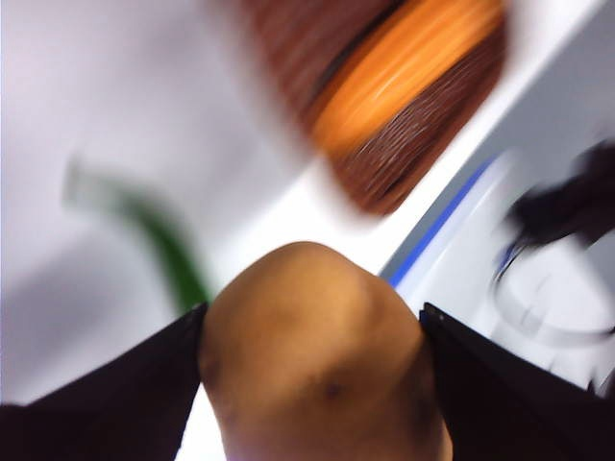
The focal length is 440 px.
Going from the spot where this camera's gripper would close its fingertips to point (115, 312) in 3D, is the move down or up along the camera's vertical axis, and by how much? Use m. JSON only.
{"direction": "down", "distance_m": 0.029}

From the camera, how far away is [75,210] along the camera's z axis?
290 mm

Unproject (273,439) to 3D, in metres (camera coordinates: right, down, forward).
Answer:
(-0.009, 0.047, 0.098)

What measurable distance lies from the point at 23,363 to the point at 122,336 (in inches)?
2.27

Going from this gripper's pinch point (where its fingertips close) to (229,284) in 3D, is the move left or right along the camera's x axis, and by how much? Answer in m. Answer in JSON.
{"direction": "left", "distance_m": 0.023}

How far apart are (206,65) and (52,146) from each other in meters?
0.123

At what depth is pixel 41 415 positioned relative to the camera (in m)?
0.064

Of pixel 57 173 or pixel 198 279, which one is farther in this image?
pixel 198 279

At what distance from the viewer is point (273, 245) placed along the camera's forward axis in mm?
361

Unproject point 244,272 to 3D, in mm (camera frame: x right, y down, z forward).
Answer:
(-19, 11, 119)

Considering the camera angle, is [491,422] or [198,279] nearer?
[491,422]

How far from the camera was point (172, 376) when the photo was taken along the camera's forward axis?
0.103 meters

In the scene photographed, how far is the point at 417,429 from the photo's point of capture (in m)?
0.105

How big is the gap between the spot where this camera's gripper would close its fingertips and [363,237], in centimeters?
28.0

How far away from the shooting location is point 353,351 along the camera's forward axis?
0.335 ft

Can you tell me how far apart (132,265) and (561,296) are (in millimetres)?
503

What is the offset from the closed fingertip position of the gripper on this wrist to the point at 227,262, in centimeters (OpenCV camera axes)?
(-6.7, -0.3, 20.3)

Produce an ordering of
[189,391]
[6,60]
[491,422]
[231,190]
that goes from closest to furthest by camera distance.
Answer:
[491,422]
[189,391]
[6,60]
[231,190]

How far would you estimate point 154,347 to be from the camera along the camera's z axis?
0.102 meters

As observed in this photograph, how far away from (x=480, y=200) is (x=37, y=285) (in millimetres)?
429

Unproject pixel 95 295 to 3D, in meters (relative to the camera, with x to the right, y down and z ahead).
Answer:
(-0.146, 0.043, 0.293)

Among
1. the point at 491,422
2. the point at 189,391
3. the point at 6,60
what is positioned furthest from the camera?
the point at 6,60

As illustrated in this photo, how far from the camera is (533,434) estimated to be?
77 millimetres

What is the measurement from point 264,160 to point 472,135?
0.268m

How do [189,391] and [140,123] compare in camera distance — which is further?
[140,123]

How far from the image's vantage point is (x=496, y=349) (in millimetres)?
100

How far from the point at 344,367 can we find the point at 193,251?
0.809 ft
